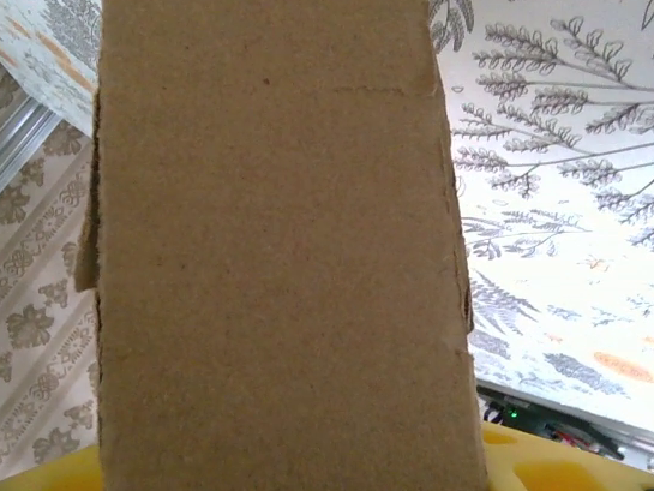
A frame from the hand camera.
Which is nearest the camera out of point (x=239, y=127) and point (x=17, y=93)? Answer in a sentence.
In this photo, of point (x=239, y=127) and point (x=17, y=93), the one closer to the camera is point (x=239, y=127).
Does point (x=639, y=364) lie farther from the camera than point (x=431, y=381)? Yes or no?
Yes
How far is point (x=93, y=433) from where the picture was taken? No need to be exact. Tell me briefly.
Point (x=93, y=433) lies at roughly 0.71 meters from the camera.
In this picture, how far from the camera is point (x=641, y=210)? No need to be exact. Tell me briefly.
From the lens, point (x=641, y=210) is about 0.16 meters away.
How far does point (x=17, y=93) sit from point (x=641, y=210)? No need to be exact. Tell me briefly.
The distance from point (x=641, y=210) to point (x=17, y=93) is 0.78 meters.
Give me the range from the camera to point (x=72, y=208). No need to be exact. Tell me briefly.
The image puts point (x=72, y=208) at a depth of 0.73 meters.
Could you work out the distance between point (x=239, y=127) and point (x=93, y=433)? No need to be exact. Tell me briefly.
Point (x=239, y=127) and point (x=93, y=433) sit about 0.80 meters from each other.
